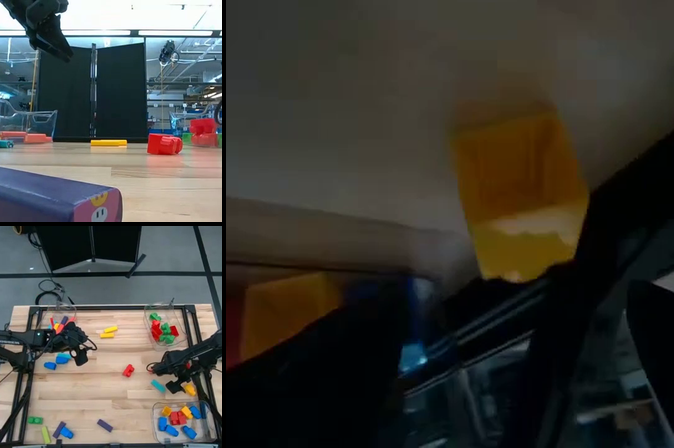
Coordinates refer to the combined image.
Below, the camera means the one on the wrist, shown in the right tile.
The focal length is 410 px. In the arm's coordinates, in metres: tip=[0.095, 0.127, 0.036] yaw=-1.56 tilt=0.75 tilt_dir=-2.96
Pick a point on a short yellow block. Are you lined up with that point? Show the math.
Short yellow block: pixel (521, 187)
Going straight down, the gripper lands at: (510, 250)
Offset right in the image ~ 0.004 m
Offset up in the image ~ 0.016 m
Image right, in the arm's axes = (cos(yaw), sin(yaw)) = (cos(-1.56), sin(-1.56)) = (0.011, -1.000)
Image up, in the arm's axes = (-sin(yaw), cos(yaw)) = (1.000, 0.011)
Move = offset right * image right + offset up * image up = 0.004 * (0.011, -1.000) + 0.016 * (1.000, 0.011) = (0.016, -0.004) m
Target = tip + move = (0.095, 0.127) + (0.016, -0.004) = (0.111, 0.123) m
Length of the move = sqrt(0.016**2 + (-0.004)**2) = 0.016 m
Lined up (within 0.02 m)? 0.016 < 0.02, so yes
